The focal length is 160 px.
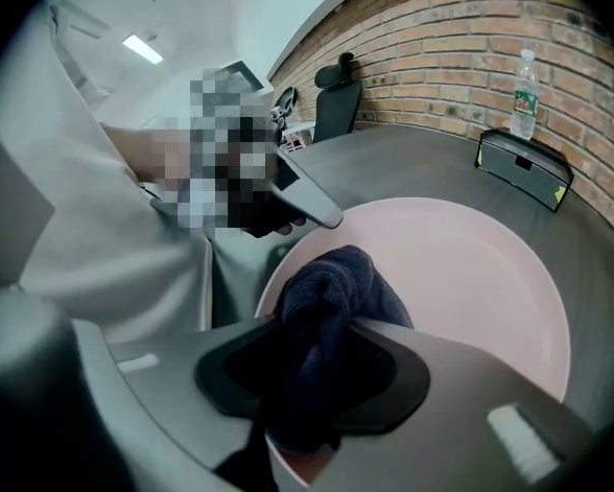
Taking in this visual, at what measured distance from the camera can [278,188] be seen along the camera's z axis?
116 mm

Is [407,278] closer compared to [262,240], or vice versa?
[407,278]

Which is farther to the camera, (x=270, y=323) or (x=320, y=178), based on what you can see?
(x=320, y=178)

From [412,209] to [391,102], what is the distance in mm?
750

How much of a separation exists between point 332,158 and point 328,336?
1.375 feet

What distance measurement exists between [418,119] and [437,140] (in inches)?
8.54

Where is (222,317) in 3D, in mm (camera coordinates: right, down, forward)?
(-92, 79, 155)

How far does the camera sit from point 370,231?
0.159 m

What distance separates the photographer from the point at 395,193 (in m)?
0.218

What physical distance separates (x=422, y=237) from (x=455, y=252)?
3.8cm

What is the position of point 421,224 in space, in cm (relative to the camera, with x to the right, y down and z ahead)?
(12.4, -2.3, 14.6)

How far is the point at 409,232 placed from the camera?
0.484 feet

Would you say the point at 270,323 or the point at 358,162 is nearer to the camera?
the point at 270,323

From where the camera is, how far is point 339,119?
0.648 meters

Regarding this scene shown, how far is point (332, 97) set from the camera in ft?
2.167

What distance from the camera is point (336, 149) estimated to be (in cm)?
42.8

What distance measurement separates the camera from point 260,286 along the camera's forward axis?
17.0 centimetres

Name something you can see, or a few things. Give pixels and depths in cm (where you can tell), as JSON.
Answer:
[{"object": "water bottle", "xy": [522, 80]}, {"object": "bunched cloth", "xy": [330, 289], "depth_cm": 8.7}, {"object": "plate", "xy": [470, 278]}]
